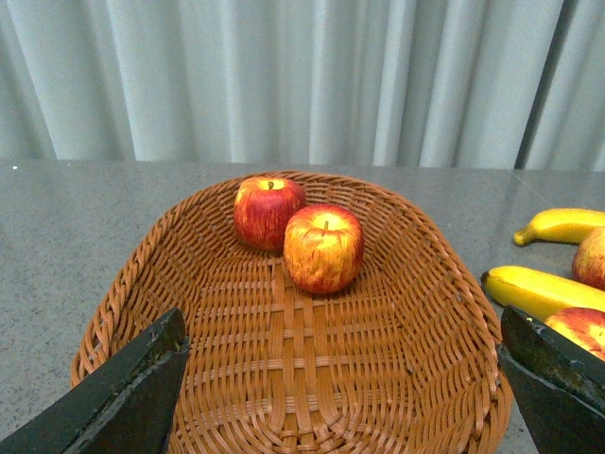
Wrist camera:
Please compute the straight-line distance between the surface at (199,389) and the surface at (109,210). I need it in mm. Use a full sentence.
The distance separating the surface at (199,389) and the surface at (109,210) is roughly 329 mm.
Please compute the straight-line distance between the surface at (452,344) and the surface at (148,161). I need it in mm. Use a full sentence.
The distance separating the surface at (452,344) and the surface at (148,161) is roughly 579 mm.
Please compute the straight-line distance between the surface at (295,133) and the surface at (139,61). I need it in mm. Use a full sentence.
The distance separating the surface at (295,133) and the surface at (139,61) is roughly 263 mm.
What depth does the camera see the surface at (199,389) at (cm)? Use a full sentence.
Measured from the camera, the surface at (199,389) is 24.1 cm away.
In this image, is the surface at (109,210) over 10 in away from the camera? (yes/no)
Yes
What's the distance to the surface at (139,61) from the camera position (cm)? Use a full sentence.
The surface at (139,61) appears at a camera distance of 56.4 cm.
